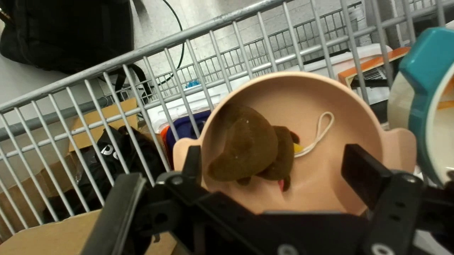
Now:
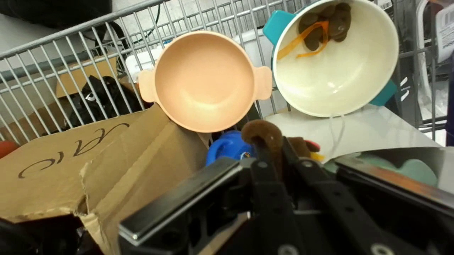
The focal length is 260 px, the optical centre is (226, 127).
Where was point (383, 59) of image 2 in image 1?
out of view
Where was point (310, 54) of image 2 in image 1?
out of view
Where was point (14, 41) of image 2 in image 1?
[26, 89]
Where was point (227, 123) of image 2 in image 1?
hidden
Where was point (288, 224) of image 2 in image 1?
on the gripper
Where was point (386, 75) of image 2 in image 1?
out of view
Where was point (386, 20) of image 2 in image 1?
out of view
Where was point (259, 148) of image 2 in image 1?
on the gripper
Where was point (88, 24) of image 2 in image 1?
[101, 69]
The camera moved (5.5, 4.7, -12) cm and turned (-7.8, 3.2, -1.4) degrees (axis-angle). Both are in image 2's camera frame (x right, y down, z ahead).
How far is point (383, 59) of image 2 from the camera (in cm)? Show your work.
In image 1: out of view, so can't triangulate
Depth by eye ~ 27.4 cm
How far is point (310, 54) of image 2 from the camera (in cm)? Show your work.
In image 1: out of view, so can't triangulate
Depth by eye ~ 30.9 cm
